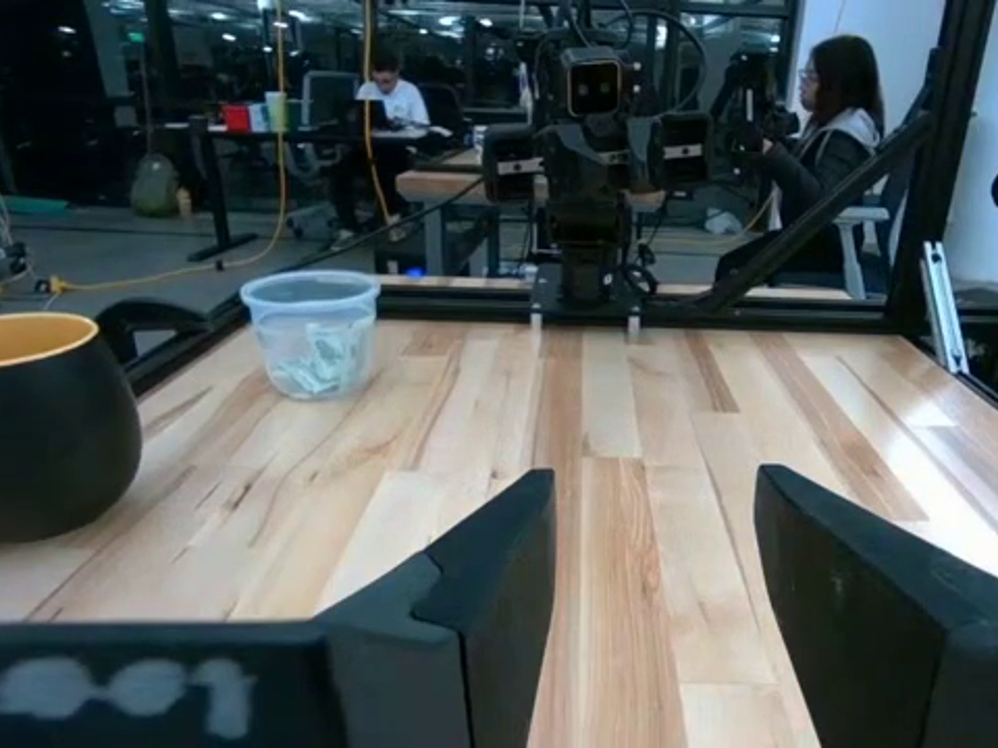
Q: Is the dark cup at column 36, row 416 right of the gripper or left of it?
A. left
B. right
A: A. left
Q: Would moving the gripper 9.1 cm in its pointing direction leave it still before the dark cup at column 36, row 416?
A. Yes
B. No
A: A. Yes
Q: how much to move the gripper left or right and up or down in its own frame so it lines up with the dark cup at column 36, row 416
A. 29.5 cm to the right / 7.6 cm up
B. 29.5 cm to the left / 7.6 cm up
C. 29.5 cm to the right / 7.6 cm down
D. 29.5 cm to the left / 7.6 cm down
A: D. 29.5 cm to the left / 7.6 cm down
